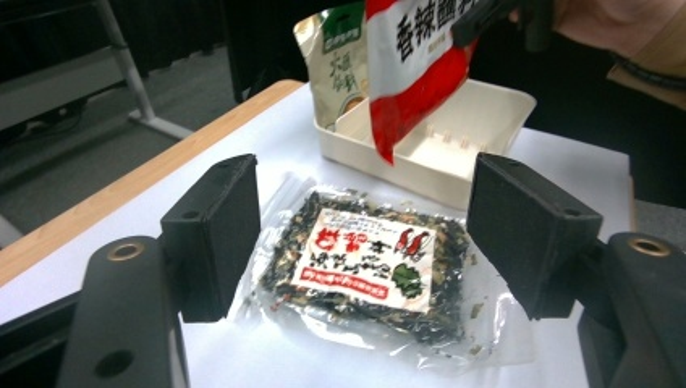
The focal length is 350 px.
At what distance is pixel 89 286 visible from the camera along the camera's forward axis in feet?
0.201

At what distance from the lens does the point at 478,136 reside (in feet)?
1.519

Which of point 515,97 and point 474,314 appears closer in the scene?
point 474,314

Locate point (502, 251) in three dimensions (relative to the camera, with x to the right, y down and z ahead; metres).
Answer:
(0.043, 0.015, 0.094)

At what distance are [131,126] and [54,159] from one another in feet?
1.183

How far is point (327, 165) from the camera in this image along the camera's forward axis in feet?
1.501

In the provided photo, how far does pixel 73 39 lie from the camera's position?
169.2 cm

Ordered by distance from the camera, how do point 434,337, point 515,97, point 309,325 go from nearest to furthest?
point 434,337 < point 309,325 < point 515,97

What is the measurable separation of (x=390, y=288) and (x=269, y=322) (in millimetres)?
107

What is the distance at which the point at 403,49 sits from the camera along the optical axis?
0.238 meters

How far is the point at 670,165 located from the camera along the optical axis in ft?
3.410

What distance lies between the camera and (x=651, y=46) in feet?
1.035

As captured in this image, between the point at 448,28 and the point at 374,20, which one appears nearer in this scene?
the point at 374,20

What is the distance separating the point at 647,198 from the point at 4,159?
2557 mm

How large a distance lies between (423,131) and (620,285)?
0.455 m

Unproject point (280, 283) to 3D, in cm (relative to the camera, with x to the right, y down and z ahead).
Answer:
(-5.5, 7.8, 30.8)

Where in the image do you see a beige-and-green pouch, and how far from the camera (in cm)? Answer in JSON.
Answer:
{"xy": [337, 55], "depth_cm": 43.2}

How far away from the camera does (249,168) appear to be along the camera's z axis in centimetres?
10.1
